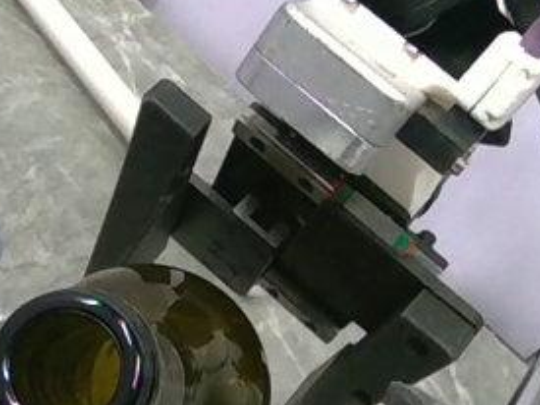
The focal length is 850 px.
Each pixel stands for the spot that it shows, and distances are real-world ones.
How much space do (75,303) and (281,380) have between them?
17.23 inches

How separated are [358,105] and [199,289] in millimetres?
77

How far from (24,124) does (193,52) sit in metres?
0.268

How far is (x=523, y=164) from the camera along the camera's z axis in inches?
30.67

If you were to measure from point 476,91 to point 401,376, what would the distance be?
0.096m

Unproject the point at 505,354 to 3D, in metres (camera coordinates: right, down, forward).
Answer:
(0.202, 0.134, 0.754)

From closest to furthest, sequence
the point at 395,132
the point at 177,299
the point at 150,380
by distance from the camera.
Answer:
the point at 150,380 < the point at 395,132 < the point at 177,299

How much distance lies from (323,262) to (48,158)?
14.02 inches

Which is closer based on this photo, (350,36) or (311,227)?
(350,36)

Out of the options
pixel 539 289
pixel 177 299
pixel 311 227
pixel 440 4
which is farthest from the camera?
pixel 539 289

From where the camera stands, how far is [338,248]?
275mm

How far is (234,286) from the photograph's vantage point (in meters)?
0.332

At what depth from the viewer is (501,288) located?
2.665 ft

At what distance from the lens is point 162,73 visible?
0.775 metres

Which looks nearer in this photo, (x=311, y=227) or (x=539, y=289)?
(x=311, y=227)

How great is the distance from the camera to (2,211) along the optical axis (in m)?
0.528

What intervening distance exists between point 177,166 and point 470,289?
606mm

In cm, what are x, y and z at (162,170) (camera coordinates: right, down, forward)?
(-3.5, -1.0, 27.3)

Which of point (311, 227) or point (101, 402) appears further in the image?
point (311, 227)

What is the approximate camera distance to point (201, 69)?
0.821 metres

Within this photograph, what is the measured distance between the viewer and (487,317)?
827 millimetres

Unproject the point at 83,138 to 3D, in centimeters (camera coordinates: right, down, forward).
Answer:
(-14.1, -4.7, 63.4)

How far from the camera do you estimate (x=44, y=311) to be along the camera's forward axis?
137mm
